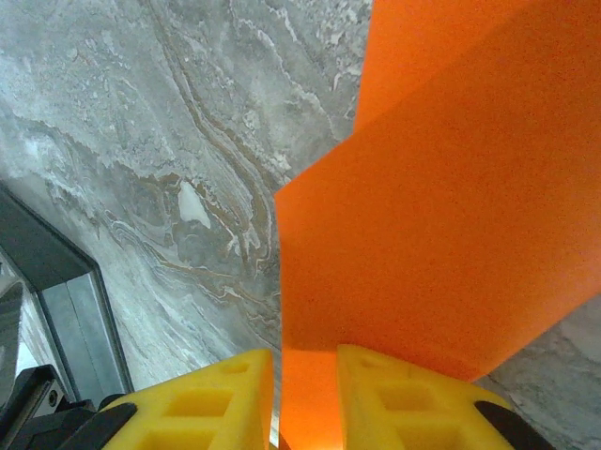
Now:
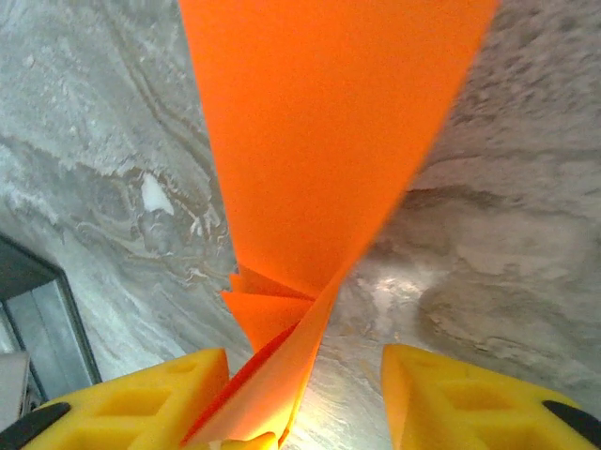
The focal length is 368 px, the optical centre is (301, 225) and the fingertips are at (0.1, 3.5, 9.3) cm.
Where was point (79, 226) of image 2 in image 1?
[114, 224]
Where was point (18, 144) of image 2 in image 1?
[60, 136]
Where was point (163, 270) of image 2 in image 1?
[196, 282]
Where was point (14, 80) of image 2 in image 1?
[59, 71]
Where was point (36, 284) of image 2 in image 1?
[71, 276]
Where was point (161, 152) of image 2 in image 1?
[201, 161]
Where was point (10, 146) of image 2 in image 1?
[53, 137]
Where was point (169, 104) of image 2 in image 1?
[213, 111]
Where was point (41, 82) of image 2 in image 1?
[84, 76]
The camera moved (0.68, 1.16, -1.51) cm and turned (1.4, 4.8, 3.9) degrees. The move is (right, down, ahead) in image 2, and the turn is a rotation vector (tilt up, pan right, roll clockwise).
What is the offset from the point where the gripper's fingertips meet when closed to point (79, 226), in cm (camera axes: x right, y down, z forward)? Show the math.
In image 1: (114, 224)
Lens distortion: small
Without the rotation = (114, 224) rotated by (-1.4, -4.8, -3.9) degrees = (74, 248)
Parallax in y = 248 − 226 = 22 px
Pixels from centre = 248 − 225 = 23 px
Depth = (focal length × move down − pixels from centre × move ahead) ÷ parallax = (368 × 1.16 − 23 × (-1.51)) ÷ 22 = (426.88 − (-34.73)) ÷ 22 = 461.61 ÷ 22 = 21.0 cm
Right of the camera = (x − centre x) × depth ÷ focal length = (79 − 301) × 21.0 ÷ 368 = -12.7 cm
Down from the camera = (y − centre y) × depth ÷ focal length = (226 − 225) × 21.0 ÷ 368 = 0.1 cm
From the fingertips = (right, down, depth) − fingertips = (-12.7, 0.1, 21.0) − (0.1, 3.5, 9.3) = (-12.8, -3.4, 11.7) cm
Would the fingertips close on that exact spot? no
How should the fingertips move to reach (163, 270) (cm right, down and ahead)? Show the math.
In image 1: (196, 282)
Lens distortion: small
Without the rotation = (196, 282) rotated by (-1.4, -4.8, -3.9) degrees = (166, 301)
Parallax in y = 301 − 270 = 31 px
Pixels from centre = 301 − 225 = 76 px
Depth = (focal length × move down − pixels from centre × move ahead) ÷ parallax = (368 × 1.16 − 76 × (-1.51)) ÷ 31 = (426.88 − (-114.76)) ÷ 31 = 541.64 ÷ 31 = 17.5 cm
Right of the camera = (x − centre x) × depth ÷ focal length = (163 − 301) × 17.5 ÷ 368 = -6.6 cm
Down from the camera = (y − centre y) × depth ÷ focal length = (270 − 225) × 17.5 ÷ 368 = 2.1 cm
From the fingertips = (right, down, depth) − fingertips = (-6.6, 2.1, 17.5) − (0.1, 3.5, 9.3) = (-6.7, -1.4, 8.2) cm
Would the fingertips close on that exact spot? no
